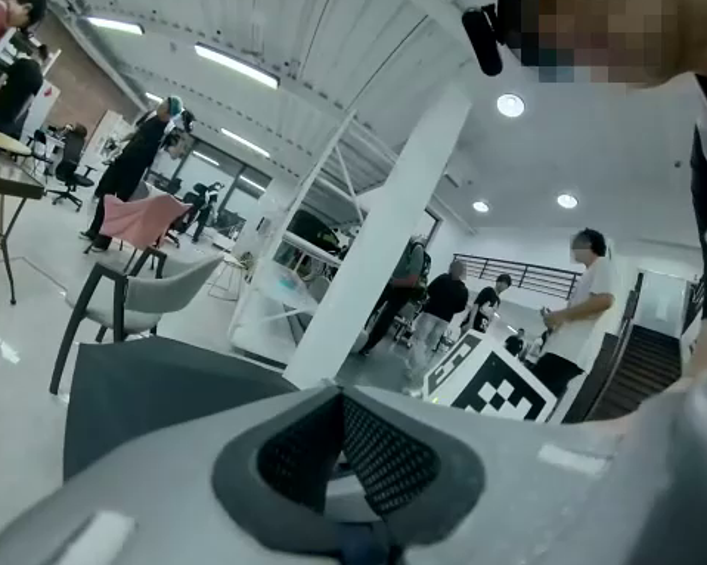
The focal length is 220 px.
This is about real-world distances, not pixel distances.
The estimated distance from point (307, 334) to point (301, 310) is 17cm.
The 3D distance between point (509, 226) and point (446, 98) comes to 700cm.
Of point (509, 226) and point (301, 310), the shallower in depth is point (301, 310).
Comparing how far point (307, 334) and point (476, 241) are from the camera, the farther is point (476, 241).
